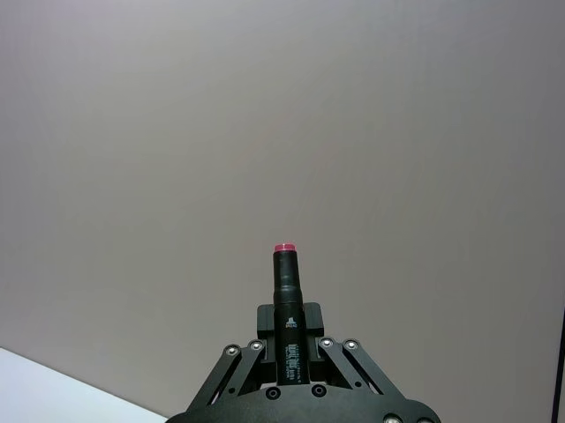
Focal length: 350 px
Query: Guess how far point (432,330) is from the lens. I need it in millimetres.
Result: 333
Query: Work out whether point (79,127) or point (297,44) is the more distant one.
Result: point (79,127)
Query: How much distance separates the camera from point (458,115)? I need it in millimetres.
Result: 321
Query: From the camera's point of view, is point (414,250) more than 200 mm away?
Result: Yes
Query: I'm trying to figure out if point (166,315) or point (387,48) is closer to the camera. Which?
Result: point (387,48)
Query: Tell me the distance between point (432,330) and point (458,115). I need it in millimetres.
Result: 206
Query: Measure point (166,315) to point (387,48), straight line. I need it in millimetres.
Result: 419
